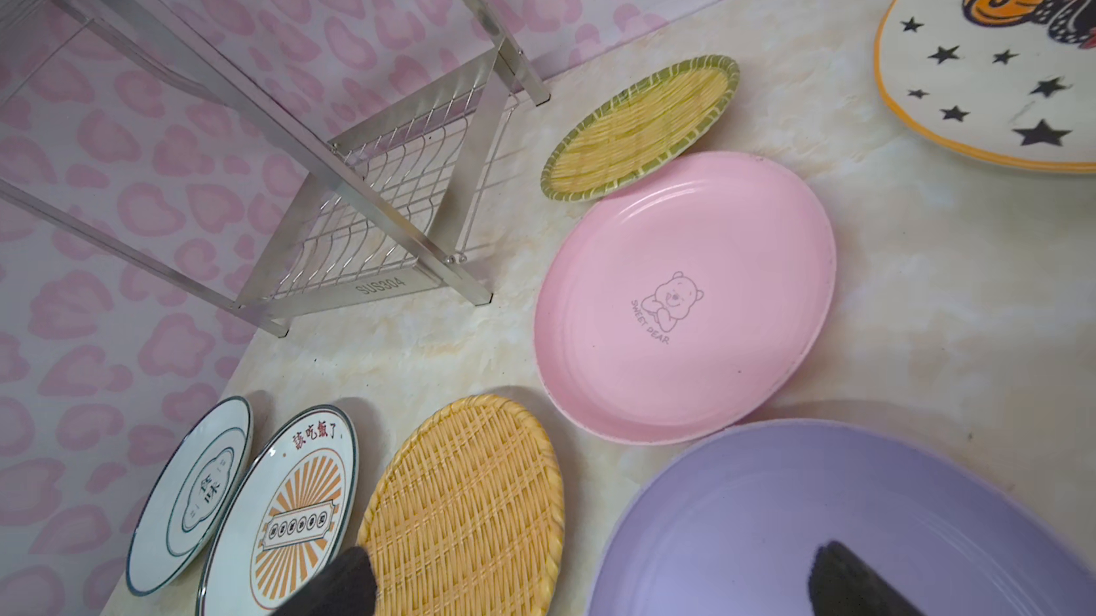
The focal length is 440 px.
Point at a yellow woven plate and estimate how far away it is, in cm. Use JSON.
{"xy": [656, 117], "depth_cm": 38.6}
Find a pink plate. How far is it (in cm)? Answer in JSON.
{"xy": [687, 289], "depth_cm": 30.0}
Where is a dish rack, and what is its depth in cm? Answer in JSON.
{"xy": [386, 224], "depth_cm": 33.2}
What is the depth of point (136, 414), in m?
0.618
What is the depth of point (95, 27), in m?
0.574
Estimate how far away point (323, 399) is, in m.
0.481
